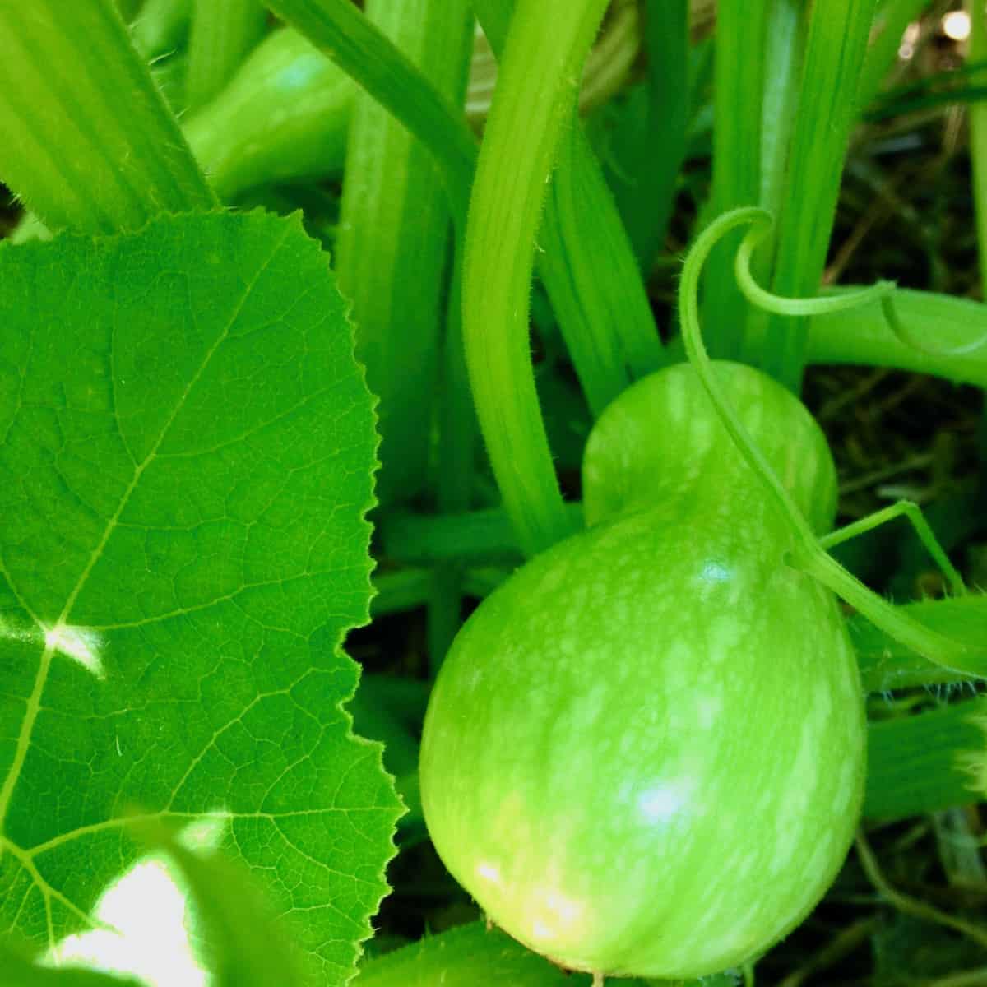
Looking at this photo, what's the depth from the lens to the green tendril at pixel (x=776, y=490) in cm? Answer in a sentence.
The green tendril at pixel (x=776, y=490) has a depth from the camera of 43.7 centimetres.
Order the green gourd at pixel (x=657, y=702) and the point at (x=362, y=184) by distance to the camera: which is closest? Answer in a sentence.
Between the point at (x=362, y=184) and the green gourd at pixel (x=657, y=702), the nearer to the camera turns out to be the green gourd at pixel (x=657, y=702).
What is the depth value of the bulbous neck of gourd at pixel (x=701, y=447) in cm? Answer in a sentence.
From the lens, the bulbous neck of gourd at pixel (x=701, y=447) is about 48.7 centimetres away.
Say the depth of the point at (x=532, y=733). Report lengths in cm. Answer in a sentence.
The camera is separated from the point at (x=532, y=733) by 43.8 centimetres.
